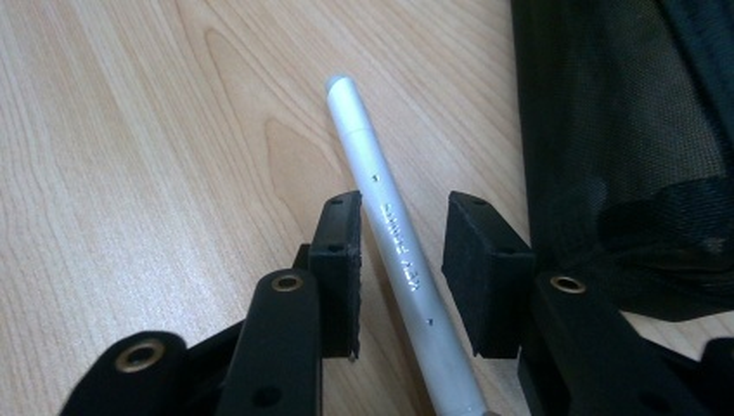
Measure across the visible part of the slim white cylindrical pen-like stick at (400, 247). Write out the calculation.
True span ≈ 1.2 cm
Edge pixels: (381, 256), (418, 241)
Span in the image = sqrt((418 - 381)^2 + (256 - 241)^2) = 40 px
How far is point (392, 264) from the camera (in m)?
0.115
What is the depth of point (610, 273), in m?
0.091
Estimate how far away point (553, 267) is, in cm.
10.5
